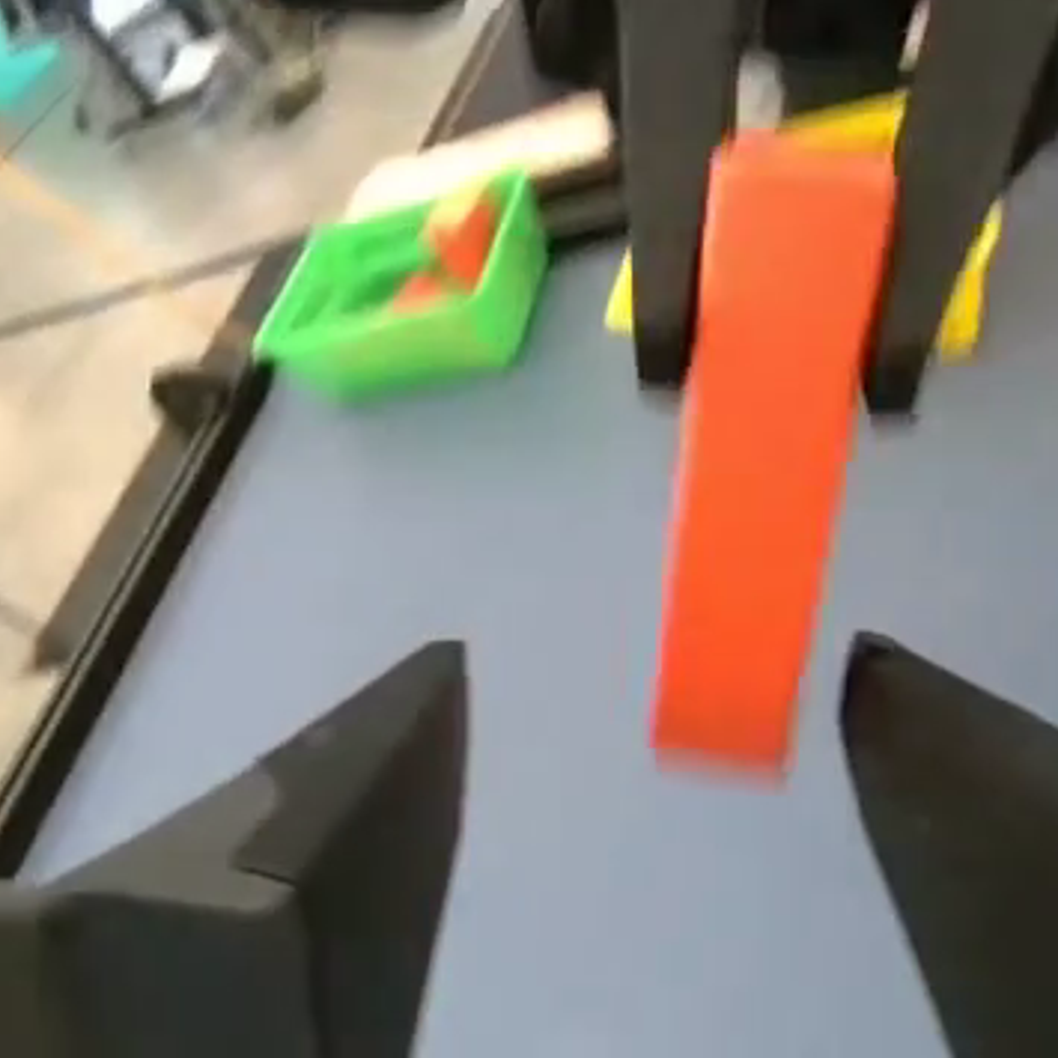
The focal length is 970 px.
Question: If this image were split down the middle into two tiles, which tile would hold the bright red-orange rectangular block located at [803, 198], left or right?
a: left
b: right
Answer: b

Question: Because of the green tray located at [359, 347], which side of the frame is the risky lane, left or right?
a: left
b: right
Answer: a

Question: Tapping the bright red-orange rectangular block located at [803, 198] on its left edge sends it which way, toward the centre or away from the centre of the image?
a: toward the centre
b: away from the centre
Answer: b

